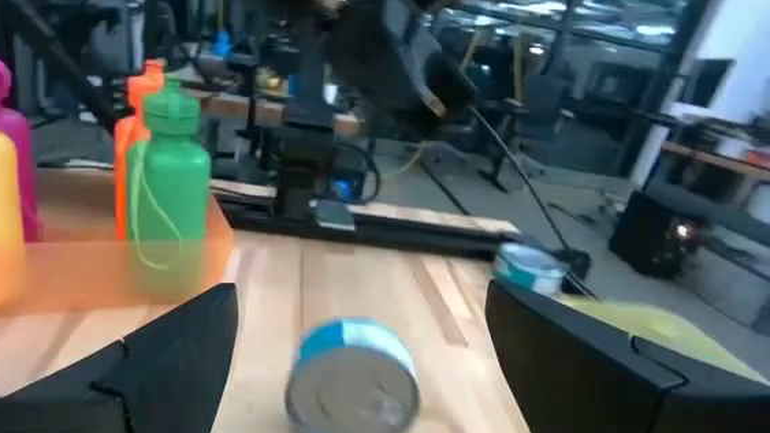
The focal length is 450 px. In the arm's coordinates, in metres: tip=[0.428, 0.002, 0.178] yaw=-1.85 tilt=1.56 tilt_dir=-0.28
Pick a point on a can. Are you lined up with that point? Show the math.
Can: at (353, 377)
Spot straight below the gripper: below the picture
Offset right in the picture ≈ 0.018 m
Offset up in the picture ≈ 0.110 m
Picture right, in the arm's axes = (cos(yaw), sin(yaw)) = (cos(-1.85), sin(-1.85)) = (-0.276, -0.961)
Picture up, in the arm's axes = (-sin(yaw), cos(yaw)) = (0.961, -0.276)
Move = offset right × picture right + offset up × picture up = 0.018 × (-0.276, -0.961) + 0.110 × (0.961, -0.276) = (0.101, -0.048) m
Target = tip + move = (0.428, 0.002) + (0.101, -0.048) = (0.529, -0.046) m
Distance to move = √(0.101² + (-0.048)²) = 0.112 m
Lined up (within 0.02 m)? 0.112 ≥ 0.02, so no
